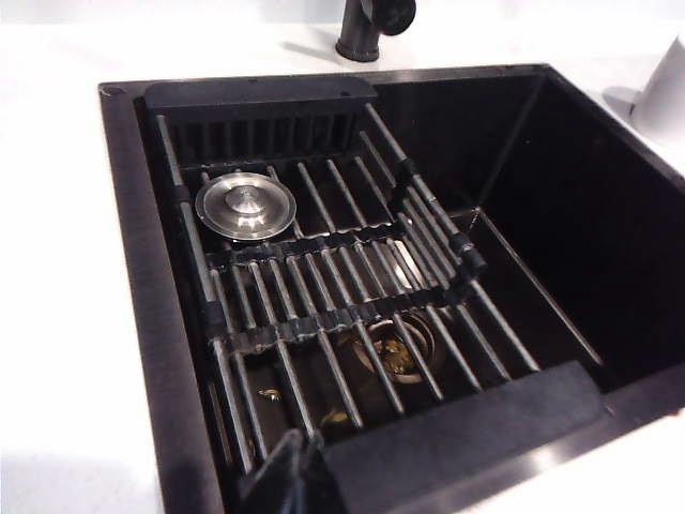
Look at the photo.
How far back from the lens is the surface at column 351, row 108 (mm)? It's roughly 473mm from the lens.
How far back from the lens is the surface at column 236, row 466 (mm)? It's roughly 249mm from the lens.
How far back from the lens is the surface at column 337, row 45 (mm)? It's roughly 533mm from the lens.
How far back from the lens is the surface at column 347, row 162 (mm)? It's roughly 520mm from the lens.
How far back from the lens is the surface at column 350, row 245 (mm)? It's roughly 431mm from the lens.
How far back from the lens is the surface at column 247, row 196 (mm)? It's roughly 427mm from the lens.
